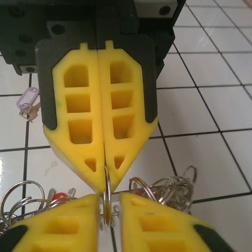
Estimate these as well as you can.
(1) Sighting down the gripper, is the pale lilac tag at <28, 102> within 50 millimetres of that line?
Solution: No.
(2) Distance from the end of the fingers to the red tag at <59, 196>, please.
Solution: About 177 millimetres.
(3) What is the forward (approach-axis) distance from the jaw tips to the pale lilac tag at <28, 102>?
Solution: About 240 millimetres.
